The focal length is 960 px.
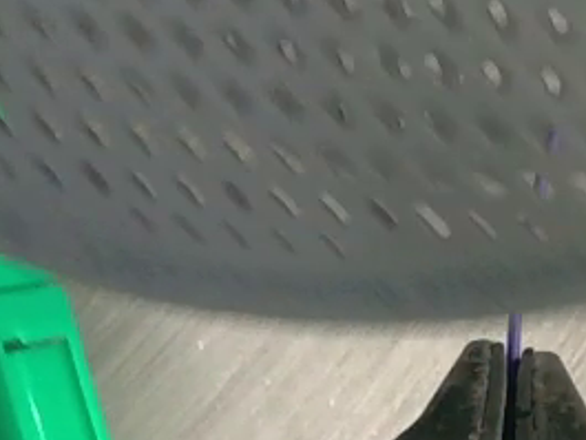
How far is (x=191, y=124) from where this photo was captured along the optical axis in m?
0.092

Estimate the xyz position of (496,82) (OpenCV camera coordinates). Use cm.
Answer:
(1.7, -1.1, 7.8)

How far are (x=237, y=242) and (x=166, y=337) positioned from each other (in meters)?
0.242

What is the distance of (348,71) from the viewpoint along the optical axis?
8.2 centimetres

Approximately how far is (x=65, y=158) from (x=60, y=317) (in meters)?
0.198

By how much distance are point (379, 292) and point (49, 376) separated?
208 millimetres

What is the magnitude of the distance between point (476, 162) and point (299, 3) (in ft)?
0.065

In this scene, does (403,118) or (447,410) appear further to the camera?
(447,410)

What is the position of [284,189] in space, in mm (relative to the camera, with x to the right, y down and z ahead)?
(0, -3, 91)

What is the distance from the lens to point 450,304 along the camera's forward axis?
9.0 centimetres

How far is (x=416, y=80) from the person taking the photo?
8.0 cm

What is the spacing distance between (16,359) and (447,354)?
0.498 feet

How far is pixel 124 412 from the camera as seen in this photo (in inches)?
12.79

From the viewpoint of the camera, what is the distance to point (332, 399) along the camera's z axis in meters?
0.342

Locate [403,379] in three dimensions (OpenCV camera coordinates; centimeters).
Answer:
(4.1, 5.8, 35.0)

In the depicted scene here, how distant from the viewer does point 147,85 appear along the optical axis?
92mm

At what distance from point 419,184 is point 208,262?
0.026 m

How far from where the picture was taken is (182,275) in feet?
0.339

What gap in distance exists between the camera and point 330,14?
0.081 m
